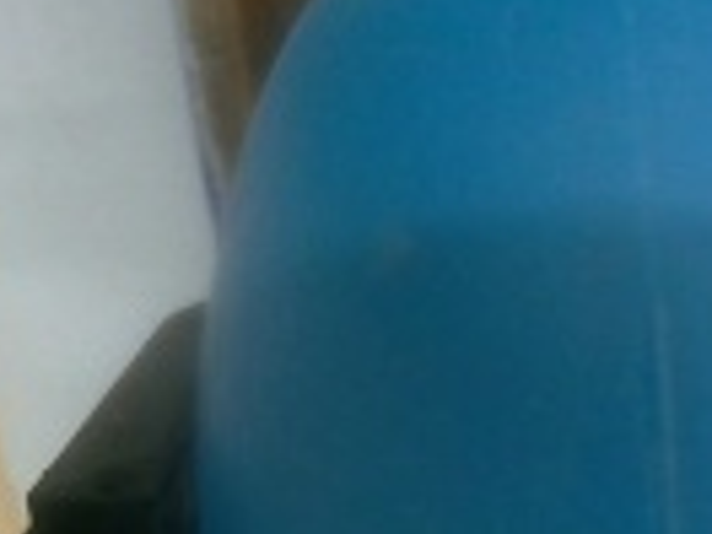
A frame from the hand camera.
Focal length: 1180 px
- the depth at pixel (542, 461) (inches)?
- around 2.6 inches
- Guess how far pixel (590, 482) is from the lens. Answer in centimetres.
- around 6.4 centimetres
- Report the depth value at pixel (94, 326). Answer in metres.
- around 0.332 metres
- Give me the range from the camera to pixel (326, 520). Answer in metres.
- around 0.070 metres
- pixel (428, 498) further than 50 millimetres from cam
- yes
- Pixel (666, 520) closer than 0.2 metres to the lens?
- yes
